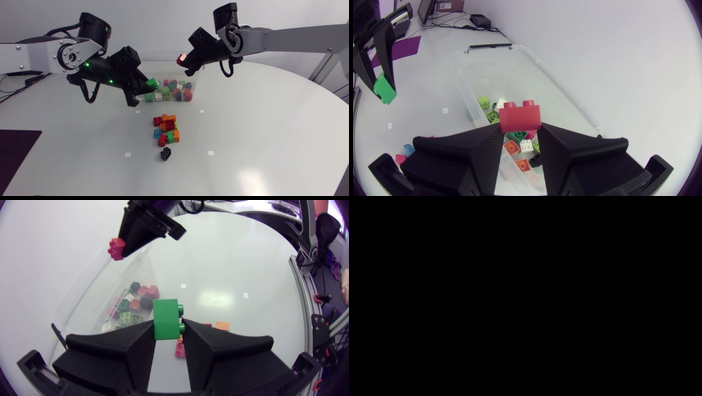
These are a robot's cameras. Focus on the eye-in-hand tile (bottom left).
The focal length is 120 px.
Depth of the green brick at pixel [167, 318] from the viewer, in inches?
3.5 in
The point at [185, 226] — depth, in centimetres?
66.7 cm
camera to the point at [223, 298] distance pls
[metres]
0.324 m
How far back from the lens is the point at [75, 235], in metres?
0.420 m
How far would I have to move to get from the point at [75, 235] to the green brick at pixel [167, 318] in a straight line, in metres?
0.616 m
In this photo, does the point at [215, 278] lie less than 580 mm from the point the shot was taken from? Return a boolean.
true
